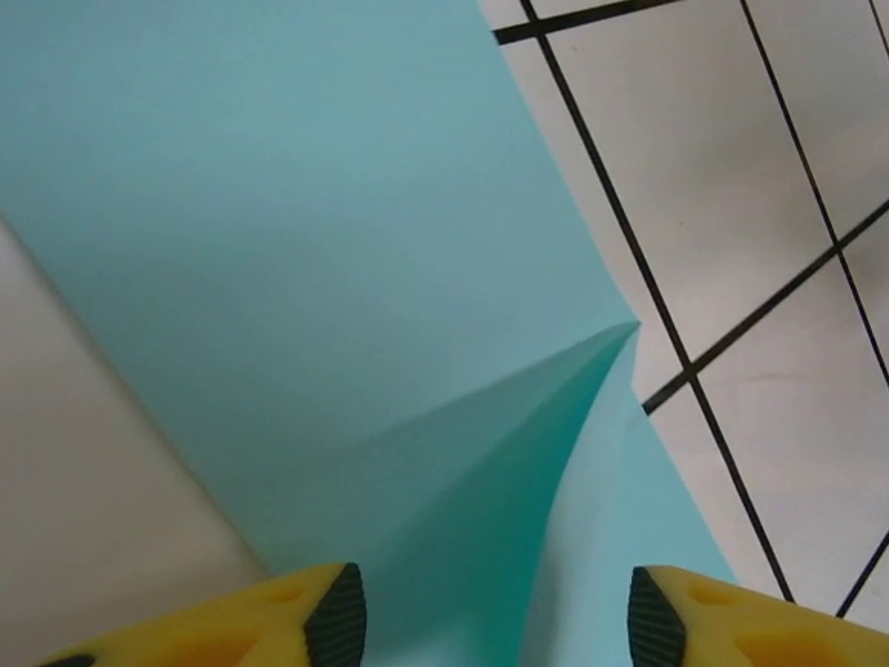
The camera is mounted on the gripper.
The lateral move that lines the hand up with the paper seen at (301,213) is 3.8 centimeters to the left.
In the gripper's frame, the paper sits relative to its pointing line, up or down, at 4.8 centimeters up.
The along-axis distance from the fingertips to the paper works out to 4.9 centimeters.
